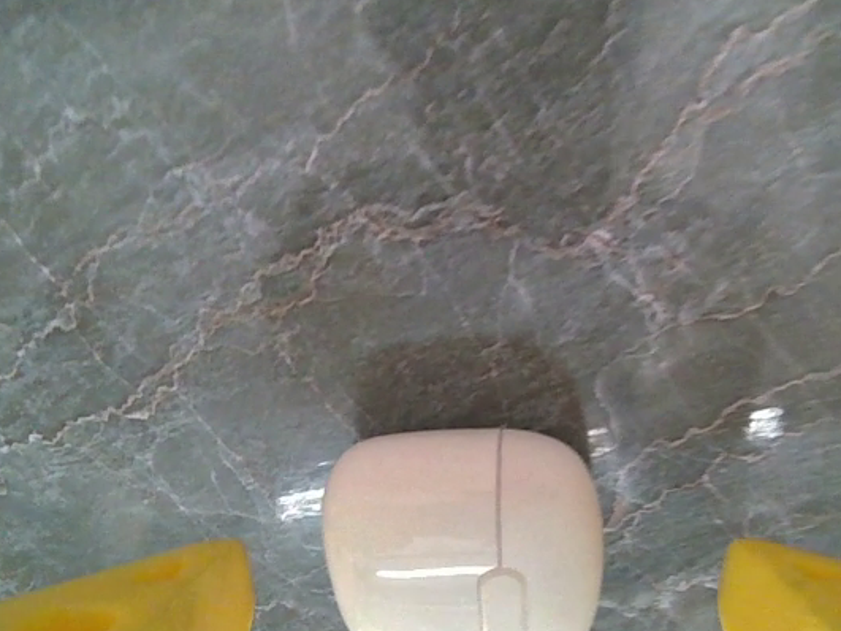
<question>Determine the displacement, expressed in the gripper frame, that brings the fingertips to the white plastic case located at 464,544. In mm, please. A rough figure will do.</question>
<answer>Travel 3 millimetres to the left, 4 millimetres up and 1 millimetre forward.</answer>
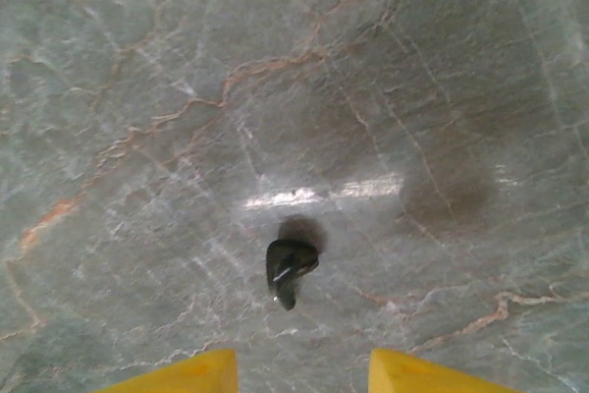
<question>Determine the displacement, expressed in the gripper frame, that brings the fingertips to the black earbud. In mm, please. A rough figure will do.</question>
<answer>Travel 4 millimetres to the left, 9 millimetres up and 30 millimetres forward.</answer>
